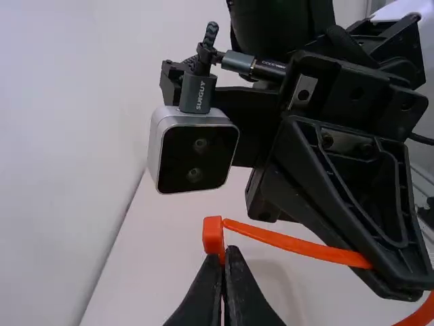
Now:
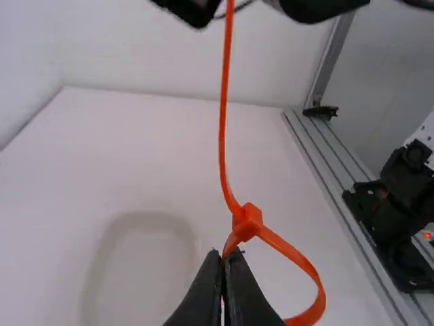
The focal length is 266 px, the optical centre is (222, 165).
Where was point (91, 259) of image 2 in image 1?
hidden
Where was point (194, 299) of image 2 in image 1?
on the gripper
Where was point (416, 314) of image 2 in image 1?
out of view
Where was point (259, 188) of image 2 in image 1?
hidden
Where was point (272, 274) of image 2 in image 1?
[368, 301]
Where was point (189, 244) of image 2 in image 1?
[285, 285]
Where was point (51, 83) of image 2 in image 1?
[137, 168]
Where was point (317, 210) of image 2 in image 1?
hidden
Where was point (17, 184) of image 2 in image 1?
[138, 256]
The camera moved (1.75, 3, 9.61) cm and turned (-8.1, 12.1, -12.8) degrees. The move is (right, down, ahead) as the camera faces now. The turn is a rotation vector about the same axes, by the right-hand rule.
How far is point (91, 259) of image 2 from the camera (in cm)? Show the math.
In image 1: hidden, so can't triangulate
Depth by eye ≈ 36.8 cm
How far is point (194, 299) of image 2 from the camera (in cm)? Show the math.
In image 1: it moves with the camera, so can't triangulate
Depth by eye ≈ 6.0 cm
